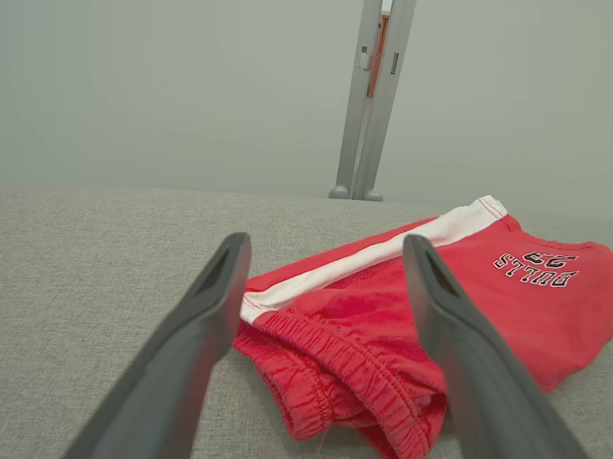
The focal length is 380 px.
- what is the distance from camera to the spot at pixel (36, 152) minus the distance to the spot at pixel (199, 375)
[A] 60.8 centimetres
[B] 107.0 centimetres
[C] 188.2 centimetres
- A
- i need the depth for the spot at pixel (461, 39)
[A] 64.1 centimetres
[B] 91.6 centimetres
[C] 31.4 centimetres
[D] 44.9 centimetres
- A
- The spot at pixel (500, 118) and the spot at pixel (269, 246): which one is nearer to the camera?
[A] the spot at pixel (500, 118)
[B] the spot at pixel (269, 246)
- B
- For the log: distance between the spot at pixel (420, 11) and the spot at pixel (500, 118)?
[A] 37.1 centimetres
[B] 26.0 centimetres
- B
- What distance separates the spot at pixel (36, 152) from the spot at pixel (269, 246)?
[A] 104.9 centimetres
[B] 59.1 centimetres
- B
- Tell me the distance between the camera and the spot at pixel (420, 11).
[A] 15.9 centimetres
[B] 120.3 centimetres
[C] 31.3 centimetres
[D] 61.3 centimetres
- D
